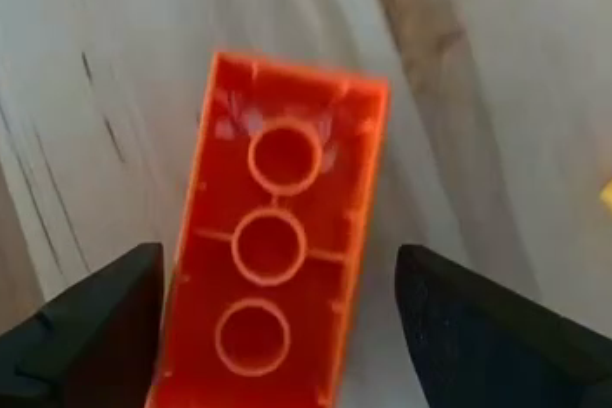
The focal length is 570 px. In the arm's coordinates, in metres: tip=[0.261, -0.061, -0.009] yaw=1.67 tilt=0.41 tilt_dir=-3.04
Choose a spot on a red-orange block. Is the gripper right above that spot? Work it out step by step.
Red-orange block: at (259, 283)
Where the gripper would land: (290, 273)
Gap right in the image ~ -0.007 m
Gap up in the image ~ 0.001 m
Image right, in the arm's axes = (cos(yaw), sin(yaw)) = (cos(1.67), sin(1.67)) = (-0.099, 0.995)
Image up, in the arm's axes = (-sin(yaw), cos(yaw)) = (-0.995, -0.099)
Move = gap right * image right + gap up * image up = -0.007 * (-0.099, 0.995) + 0.001 * (-0.995, -0.099) = (0.000, -0.007) m
Target = tip + move = (0.261, -0.061) + (0.000, -0.007) = (0.261, -0.068) m
Distance to move = sqrt(0.000**2 + (-0.007)**2) = 0.007 m
Lined up (within 0.02 m)? 0.007 < 0.02, so yes
